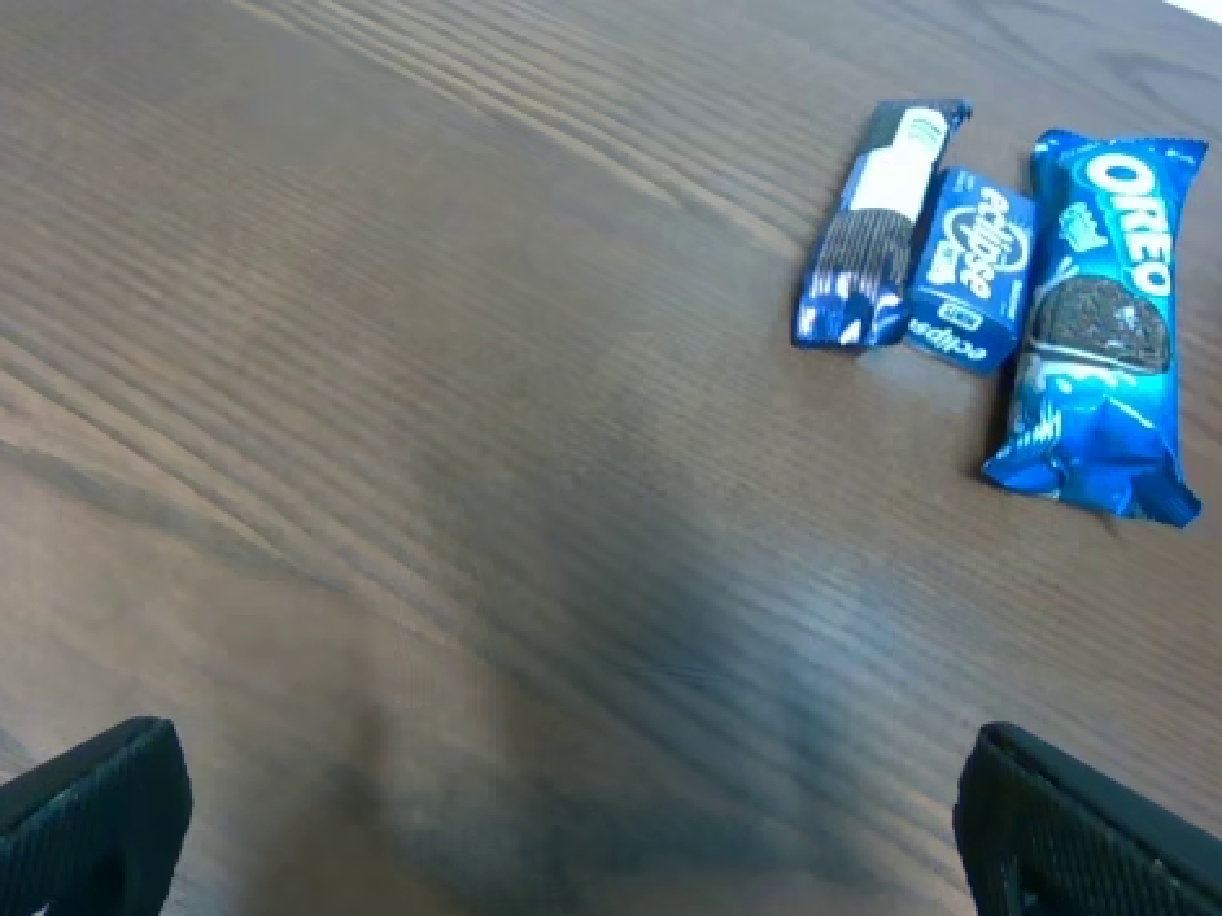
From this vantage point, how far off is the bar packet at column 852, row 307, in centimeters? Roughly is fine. Somewhere near 26cm.
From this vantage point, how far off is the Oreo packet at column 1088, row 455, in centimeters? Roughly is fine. The Oreo packet at column 1088, row 455 sits about 23cm away.
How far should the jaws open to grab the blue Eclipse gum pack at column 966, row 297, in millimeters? Close to 36mm.
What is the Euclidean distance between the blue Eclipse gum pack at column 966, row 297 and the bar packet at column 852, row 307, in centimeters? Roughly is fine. It comes to 4cm.
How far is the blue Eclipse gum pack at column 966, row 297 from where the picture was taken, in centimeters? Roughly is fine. Depth: 27cm.
